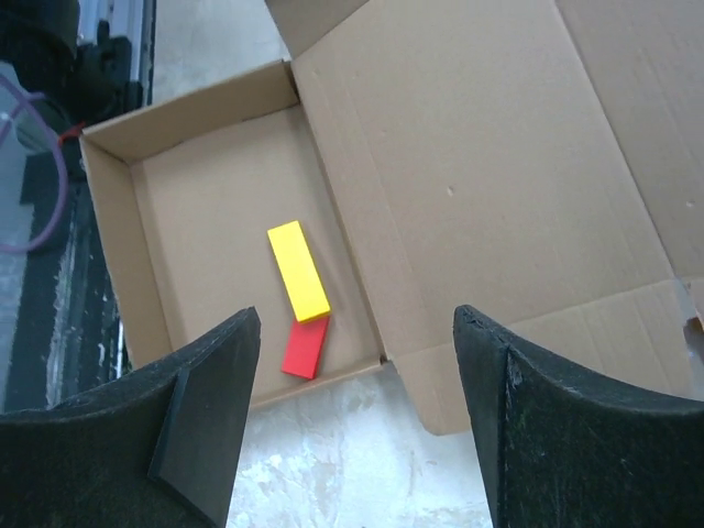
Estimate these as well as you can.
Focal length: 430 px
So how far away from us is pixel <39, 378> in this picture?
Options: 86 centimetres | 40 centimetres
40 centimetres
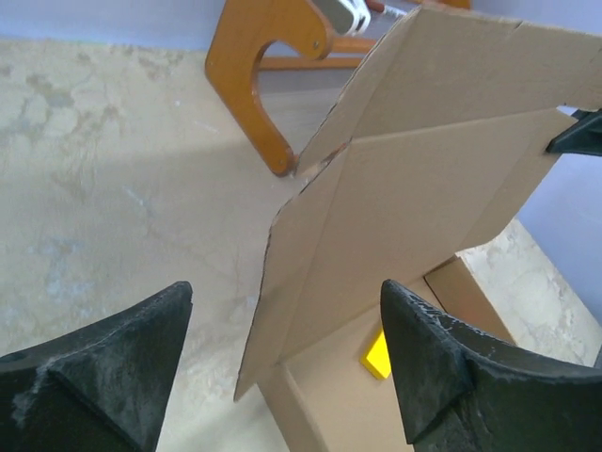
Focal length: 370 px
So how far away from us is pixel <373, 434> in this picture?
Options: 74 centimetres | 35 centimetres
35 centimetres
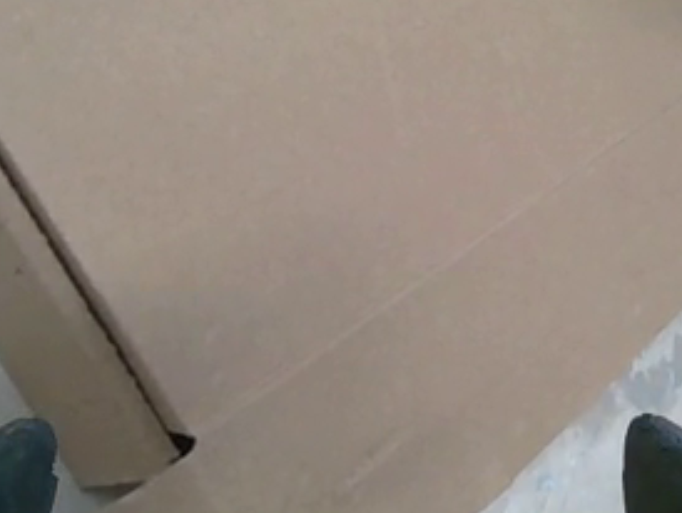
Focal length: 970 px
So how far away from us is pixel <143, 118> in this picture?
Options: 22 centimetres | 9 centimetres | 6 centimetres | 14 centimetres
22 centimetres
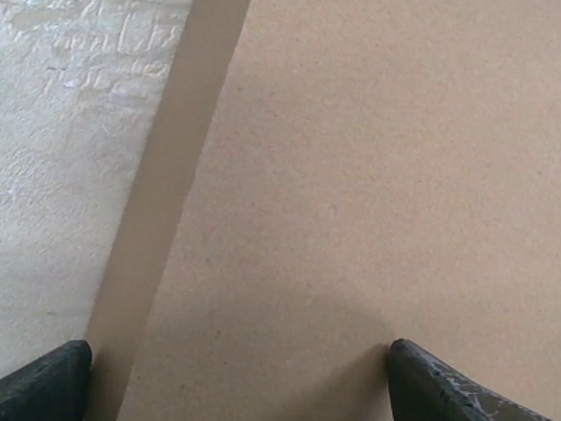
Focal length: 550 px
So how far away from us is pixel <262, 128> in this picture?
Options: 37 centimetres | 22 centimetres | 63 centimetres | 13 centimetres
13 centimetres
